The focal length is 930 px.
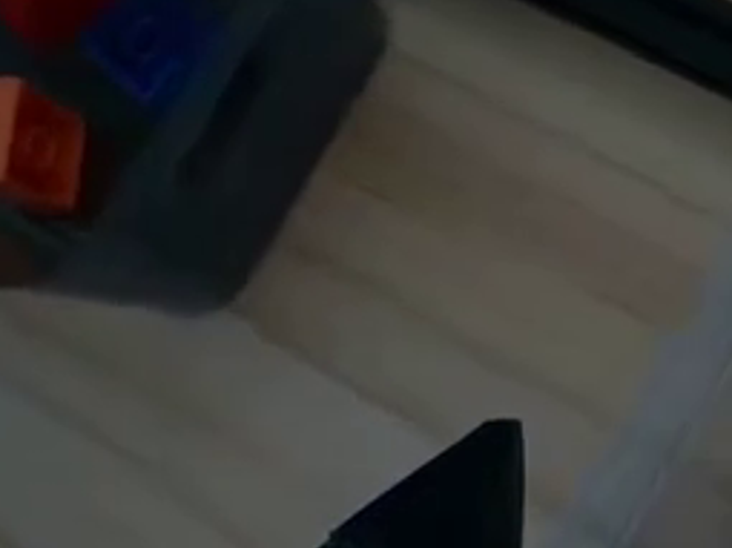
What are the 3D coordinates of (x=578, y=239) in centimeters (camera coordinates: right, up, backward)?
(6.3, 1.0, -27.3)

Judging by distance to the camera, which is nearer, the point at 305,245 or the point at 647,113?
the point at 647,113

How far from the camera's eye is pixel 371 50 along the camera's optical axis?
11.55 inches

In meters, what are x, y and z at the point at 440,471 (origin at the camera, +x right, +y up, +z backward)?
(0.007, -0.019, -0.090)

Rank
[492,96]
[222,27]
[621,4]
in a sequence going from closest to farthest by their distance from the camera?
[222,27] < [621,4] < [492,96]

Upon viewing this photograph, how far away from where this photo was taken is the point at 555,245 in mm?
275

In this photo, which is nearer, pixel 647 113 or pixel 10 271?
pixel 10 271

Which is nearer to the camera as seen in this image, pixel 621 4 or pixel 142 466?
pixel 621 4

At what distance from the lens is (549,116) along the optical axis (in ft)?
0.934

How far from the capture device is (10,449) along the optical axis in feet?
1.047

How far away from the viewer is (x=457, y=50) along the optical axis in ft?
0.985

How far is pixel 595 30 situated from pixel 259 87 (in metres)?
0.108

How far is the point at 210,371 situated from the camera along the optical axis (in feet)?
0.993

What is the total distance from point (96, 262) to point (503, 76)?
0.133 m

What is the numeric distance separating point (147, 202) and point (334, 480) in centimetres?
9.9

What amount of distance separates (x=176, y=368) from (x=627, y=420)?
140mm

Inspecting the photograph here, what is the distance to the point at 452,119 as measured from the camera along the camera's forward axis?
29.5 centimetres

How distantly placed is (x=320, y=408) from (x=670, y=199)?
12.2cm

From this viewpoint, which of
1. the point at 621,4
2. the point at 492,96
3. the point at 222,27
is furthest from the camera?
the point at 492,96

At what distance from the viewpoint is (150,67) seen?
304 millimetres

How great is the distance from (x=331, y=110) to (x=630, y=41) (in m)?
0.093

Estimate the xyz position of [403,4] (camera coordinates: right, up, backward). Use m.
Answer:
(0.013, 0.088, -0.310)

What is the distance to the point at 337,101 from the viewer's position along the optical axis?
0.955 feet
